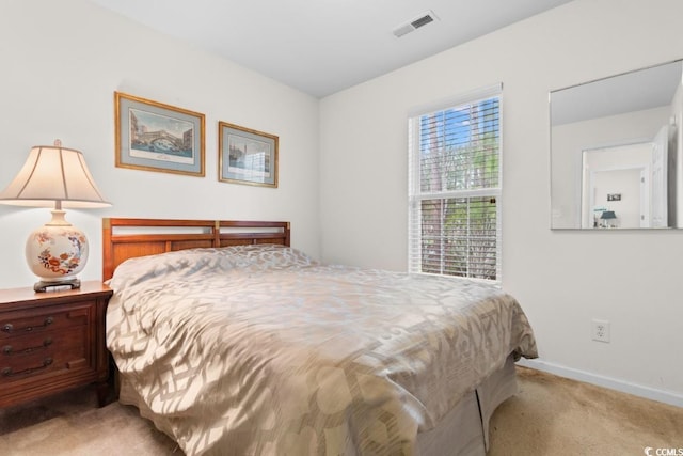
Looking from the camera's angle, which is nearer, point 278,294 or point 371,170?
point 278,294

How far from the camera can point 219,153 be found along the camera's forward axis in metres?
2.90

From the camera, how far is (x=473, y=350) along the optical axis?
1358mm

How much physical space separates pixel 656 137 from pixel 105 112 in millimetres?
3392

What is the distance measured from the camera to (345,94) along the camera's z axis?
11.6 feet

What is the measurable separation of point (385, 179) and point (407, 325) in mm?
2192

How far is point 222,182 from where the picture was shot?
292 cm

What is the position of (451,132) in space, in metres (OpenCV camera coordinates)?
(0.92, -0.79, 2.85)

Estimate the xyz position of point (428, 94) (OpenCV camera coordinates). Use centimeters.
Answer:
(75, -114, 293)

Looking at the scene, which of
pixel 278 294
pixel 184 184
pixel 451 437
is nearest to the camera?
pixel 451 437

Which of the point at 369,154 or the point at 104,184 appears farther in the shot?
the point at 369,154

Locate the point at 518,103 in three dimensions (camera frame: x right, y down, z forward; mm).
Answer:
(1265, -894, 2445)

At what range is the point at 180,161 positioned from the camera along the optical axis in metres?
2.65

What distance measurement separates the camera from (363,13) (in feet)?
7.59

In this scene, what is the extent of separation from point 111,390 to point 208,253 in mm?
963

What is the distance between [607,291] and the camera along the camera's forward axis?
2109mm

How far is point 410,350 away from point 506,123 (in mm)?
2103

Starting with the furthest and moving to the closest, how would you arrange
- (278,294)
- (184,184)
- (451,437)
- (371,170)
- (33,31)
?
1. (371,170)
2. (184,184)
3. (33,31)
4. (278,294)
5. (451,437)

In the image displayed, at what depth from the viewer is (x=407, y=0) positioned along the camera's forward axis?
2191mm

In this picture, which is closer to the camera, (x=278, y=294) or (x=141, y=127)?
(x=278, y=294)

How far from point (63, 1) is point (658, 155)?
3.64 metres

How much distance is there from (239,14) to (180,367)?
2234 millimetres

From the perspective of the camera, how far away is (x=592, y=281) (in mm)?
2162
